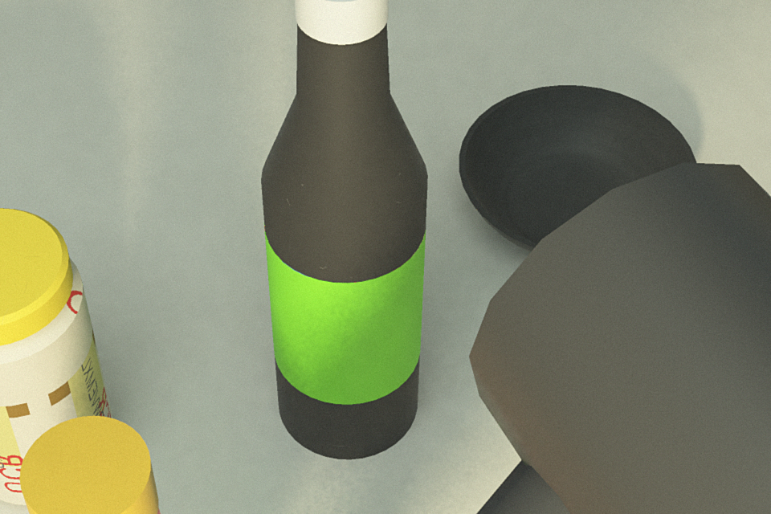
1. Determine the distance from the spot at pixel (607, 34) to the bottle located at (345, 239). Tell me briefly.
Somewhere around 33.1 cm.
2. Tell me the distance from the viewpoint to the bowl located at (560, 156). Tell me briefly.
The bowl located at (560, 156) sits about 72.7 cm away.
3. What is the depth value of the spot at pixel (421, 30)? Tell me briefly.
That's 79.5 cm.
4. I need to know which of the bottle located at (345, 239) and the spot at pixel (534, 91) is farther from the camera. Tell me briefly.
Looks like the spot at pixel (534, 91).
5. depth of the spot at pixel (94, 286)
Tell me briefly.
67.7 cm from the camera.
